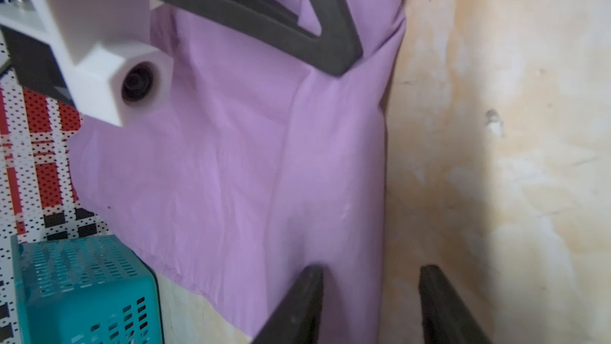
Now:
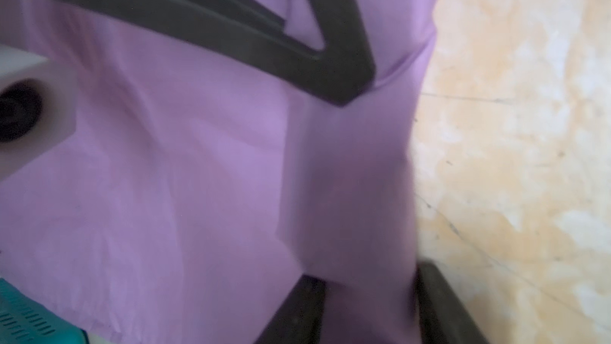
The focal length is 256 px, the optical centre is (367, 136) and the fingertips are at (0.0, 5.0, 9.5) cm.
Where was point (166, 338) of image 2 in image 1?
[210, 281]
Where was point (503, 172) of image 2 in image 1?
[411, 139]
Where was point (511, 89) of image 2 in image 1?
[413, 73]
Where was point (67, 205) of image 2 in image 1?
[149, 174]
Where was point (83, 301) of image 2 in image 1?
[158, 248]
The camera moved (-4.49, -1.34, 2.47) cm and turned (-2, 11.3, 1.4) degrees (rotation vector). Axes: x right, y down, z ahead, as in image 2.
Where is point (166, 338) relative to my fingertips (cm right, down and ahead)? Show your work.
Match in image 1: (210, 281)
Lens distortion: small
Corrected for the turn = (210, 281) rotated by (2, -11.3, -1.4) degrees = (139, 296)
Parallax in y = 296 - 338 = -42 px
Pixels from centre = 296 - 136 = 160 px
Depth = (focal length * move down - pixels from centre * move ahead) / parallax = (256 * (-1.34) - 160 * 2.47) / (-42) = (-343.04 - 395.2) / (-42) = -738.24 / (-42) = 17.6 cm
Right of the camera ≈ -13.8 cm
Down from the camera ≈ 13.0 cm
From the fingertips = (right, down, depth) - fingertips = (-13.8, 13.0, 17.6) - (0.0, 5.0, 9.5) = (-13.8, 8.0, 8.1) cm
Would the fingertips close on that exact spot? no
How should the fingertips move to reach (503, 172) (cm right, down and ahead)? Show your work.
Match in image 1: (411, 139)
Lens distortion: small
Corrected for the turn = (411, 139) rotated by (2, -11.3, -1.4) degrees = (360, 130)
Parallax in x = 360 - 503 = -143 px
Pixels from centre = 360 - 367 = -7 px
Depth = (focal length * move right - pixels from centre * move ahead) / parallax = (256 * (-4.49) - (-7) * 2.47) / (-143) = (-1149.44 - (-17.29)) / (-143) = -1132.15 / (-143) = 7.9 cm
Right of the camera = (x - centre x) * depth / focal length = (503 - 367) * 7.9 / 256 = 4.2 cm
Down from the camera = (y - centre y) * depth / focal length = (172 - 136) * 7.9 / 256 = 1.1 cm
From the fingertips = (right, down, depth) - fingertips = (4.2, 1.1, 7.9) - (0.0, 5.0, 9.5) = (4.2, -3.9, -1.6) cm
Would the fingertips close on that exact spot? no
